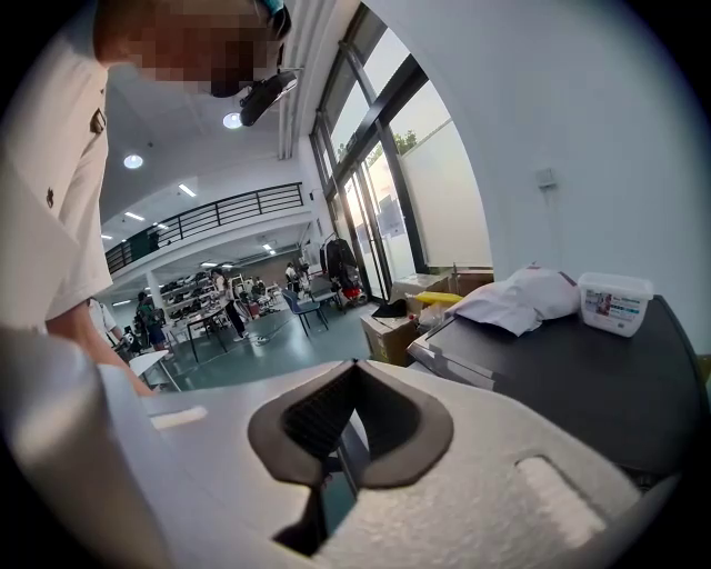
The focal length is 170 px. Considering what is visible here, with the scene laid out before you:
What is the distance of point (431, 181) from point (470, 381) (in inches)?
65.27

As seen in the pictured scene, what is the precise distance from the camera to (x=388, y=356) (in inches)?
45.56

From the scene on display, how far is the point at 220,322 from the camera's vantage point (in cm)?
389.1

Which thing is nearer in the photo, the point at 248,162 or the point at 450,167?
the point at 450,167

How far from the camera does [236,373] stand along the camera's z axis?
181.5 centimetres

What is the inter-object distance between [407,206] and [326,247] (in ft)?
5.820

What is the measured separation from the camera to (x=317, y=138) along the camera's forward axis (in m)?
3.407

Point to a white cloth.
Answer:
(523,298)

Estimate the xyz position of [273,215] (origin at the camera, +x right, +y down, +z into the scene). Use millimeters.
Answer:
(-2332, -1846, 4317)

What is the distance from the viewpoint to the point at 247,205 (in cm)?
408.3

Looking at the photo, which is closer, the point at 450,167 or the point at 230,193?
the point at 450,167

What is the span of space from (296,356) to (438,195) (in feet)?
8.004

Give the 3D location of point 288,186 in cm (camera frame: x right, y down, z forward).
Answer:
(-205.1, -284.7, 450.2)

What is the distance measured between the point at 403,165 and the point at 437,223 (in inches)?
29.58

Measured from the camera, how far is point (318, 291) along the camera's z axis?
10.162 feet

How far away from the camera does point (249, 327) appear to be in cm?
366.3

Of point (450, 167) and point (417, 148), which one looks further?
point (417, 148)

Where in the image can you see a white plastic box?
[614,300]

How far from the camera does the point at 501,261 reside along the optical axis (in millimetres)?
767
